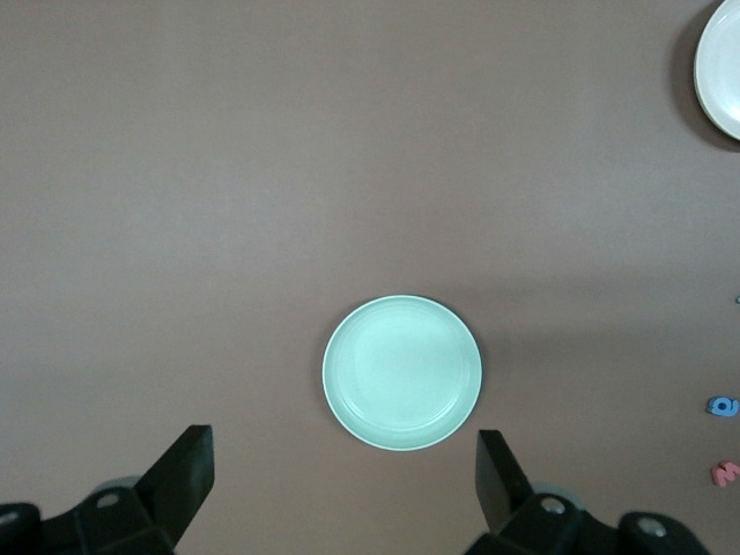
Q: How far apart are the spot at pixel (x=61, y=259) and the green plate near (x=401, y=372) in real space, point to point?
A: approx. 46.7 centimeters
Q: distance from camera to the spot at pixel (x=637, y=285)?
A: approx. 57.9 centimeters
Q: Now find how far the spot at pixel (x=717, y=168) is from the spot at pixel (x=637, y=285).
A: approx. 17.8 centimeters
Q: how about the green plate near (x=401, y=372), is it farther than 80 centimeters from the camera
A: no
